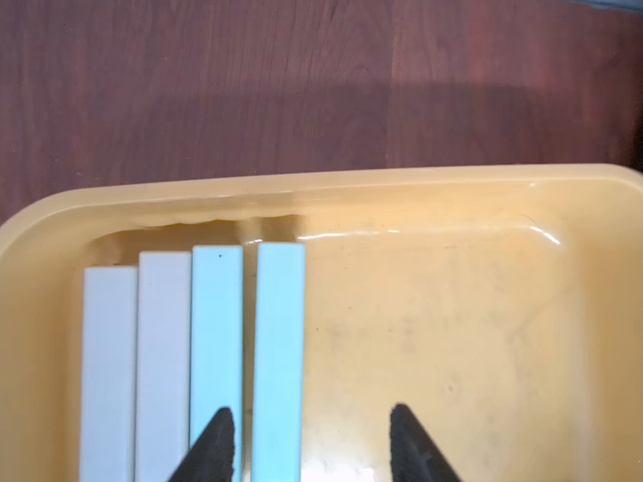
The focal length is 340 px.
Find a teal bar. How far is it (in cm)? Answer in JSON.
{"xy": [280, 284], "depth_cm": 18.4}
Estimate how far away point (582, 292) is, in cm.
24.8
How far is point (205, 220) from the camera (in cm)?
20.2
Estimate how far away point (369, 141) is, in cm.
24.4
